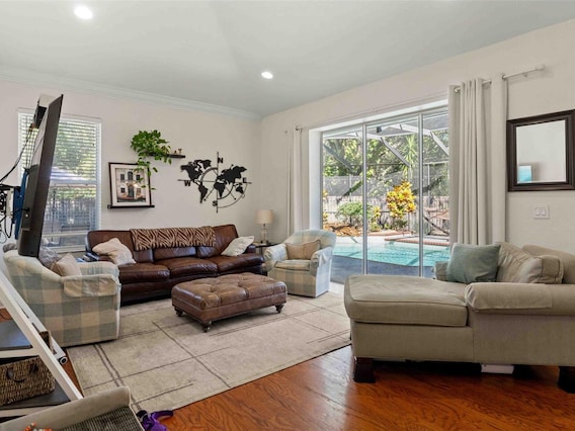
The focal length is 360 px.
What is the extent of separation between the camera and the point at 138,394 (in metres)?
2.28

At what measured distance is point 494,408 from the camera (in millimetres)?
2061

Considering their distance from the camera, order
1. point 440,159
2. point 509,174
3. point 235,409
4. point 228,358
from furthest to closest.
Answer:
1. point 440,159
2. point 509,174
3. point 228,358
4. point 235,409

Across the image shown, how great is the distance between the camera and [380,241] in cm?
497

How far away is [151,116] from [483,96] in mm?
4399

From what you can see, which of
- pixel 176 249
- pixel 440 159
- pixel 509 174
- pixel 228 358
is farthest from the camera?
pixel 176 249

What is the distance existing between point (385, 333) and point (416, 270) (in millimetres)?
2356

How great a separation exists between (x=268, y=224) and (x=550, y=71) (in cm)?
445

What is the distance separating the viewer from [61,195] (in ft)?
15.6

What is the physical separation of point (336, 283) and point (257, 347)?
2.57m

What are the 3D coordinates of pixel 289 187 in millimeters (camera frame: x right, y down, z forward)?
(30, -457, 5863)

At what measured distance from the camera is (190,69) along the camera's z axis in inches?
169

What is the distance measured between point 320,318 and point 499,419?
1957 millimetres

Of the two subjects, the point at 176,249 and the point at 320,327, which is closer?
the point at 320,327

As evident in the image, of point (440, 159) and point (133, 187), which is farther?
point (133, 187)

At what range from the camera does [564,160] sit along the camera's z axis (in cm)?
302

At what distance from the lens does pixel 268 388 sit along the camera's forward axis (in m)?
2.34

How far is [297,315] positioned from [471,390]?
75.0 inches

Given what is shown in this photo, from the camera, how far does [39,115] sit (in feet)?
6.44

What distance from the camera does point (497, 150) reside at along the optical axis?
3.39 m

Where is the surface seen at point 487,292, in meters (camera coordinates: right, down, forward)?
(1.28, 0.50, 2.23)

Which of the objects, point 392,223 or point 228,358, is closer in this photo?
point 228,358

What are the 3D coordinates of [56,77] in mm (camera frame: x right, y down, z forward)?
(-2857, -1710, 4534)
